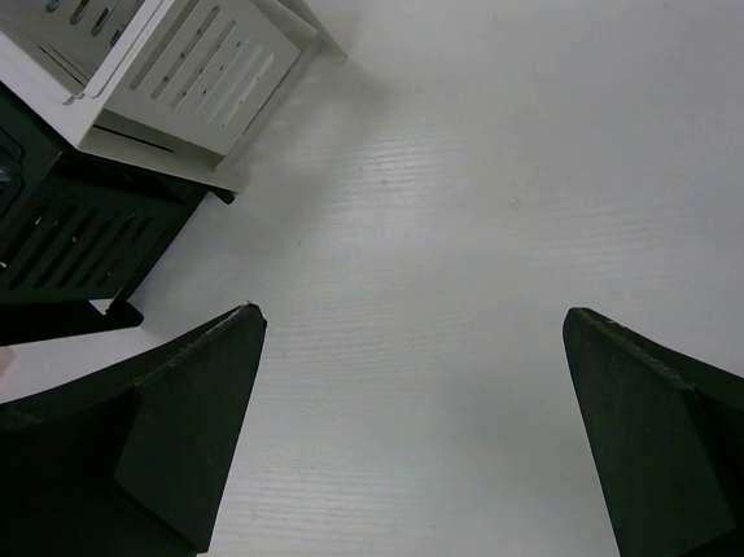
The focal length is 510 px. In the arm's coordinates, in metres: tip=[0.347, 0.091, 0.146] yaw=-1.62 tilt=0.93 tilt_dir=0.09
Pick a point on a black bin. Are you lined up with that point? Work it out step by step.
Black bin: at (87, 222)
Going straight down, the gripper lands at: (460, 299)
Gap right in the picture ≈ -0.172 m
Gap up in the picture ≈ 0.039 m
Picture right, in the arm's axes = (cos(yaw), sin(yaw)) = (cos(-1.62), sin(-1.62)) = (-0.049, -0.999)
Picture up, in the arm's axes = (-sin(yaw), cos(yaw)) = (0.999, -0.049)
Move = gap right * picture right + gap up * picture up = -0.172 * (-0.049, -0.999) + 0.039 * (0.999, -0.049) = (0.047, 0.170) m
New position = tip + move = (0.347, 0.091) + (0.047, 0.170) = (0.394, 0.261) m
Distance to move = sqrt(0.047^2 + 0.170^2) = 0.176 m
Lined up (within 0.02 m)? 0.176 >= 0.02, so no
